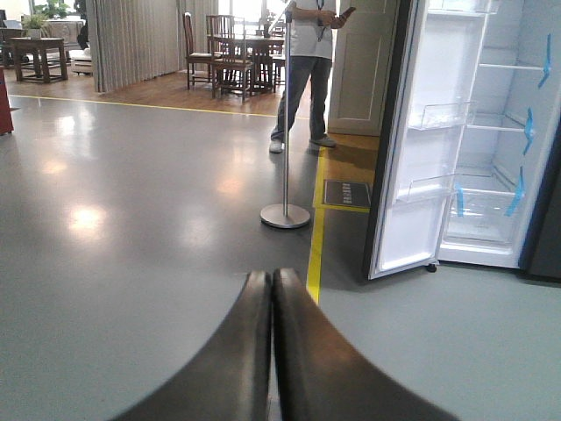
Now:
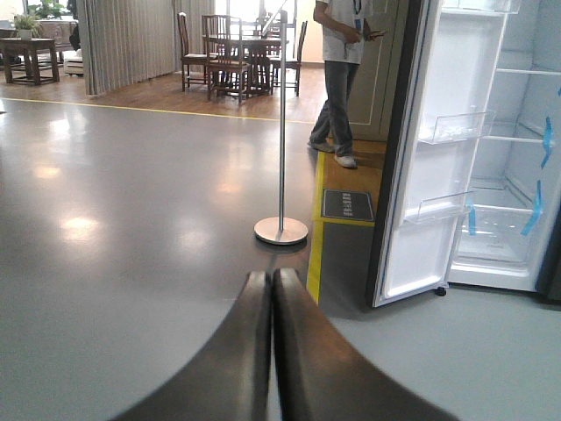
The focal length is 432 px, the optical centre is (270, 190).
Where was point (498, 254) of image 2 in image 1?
[484, 234]
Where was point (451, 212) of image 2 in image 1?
[440, 193]
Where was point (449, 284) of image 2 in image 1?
[439, 262]
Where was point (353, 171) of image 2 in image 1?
[353, 164]
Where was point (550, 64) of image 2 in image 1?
[531, 60]
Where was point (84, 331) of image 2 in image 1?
[109, 300]
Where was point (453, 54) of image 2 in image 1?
[439, 50]
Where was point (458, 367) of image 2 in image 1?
[445, 330]
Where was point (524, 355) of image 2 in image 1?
[505, 321]
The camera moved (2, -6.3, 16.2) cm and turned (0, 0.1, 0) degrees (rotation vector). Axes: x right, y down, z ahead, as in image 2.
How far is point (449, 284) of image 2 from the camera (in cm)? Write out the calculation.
Same point in image 1: (439, 262)
Lens distortion: small
With the camera's turn undone = (439, 262) rotated by (0, -0.1, 0) degrees = (438, 262)
Disparity in y = 262 - 284 = -22 px
Pixels from centre = 262 - 190 = 72 px
Depth = (focal length * move down - pixels from centre * move ahead) / disparity = (432 * (-6.3) - 72 * 16.2) / (-22) = (-2721.6 - 1166.4) / (-22) = -3888 / (-22) = 176.7 cm
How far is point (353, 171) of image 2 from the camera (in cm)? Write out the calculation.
Same point in image 1: (353, 164)
Lens distortion: small
With the camera's turn undone = (353, 164) rotated by (0, -0.1, 0) degrees = (352, 164)
Disparity in y = 164 - 171 = -7 px, too small to triangulate
Depth by eye ~ 320.5 cm
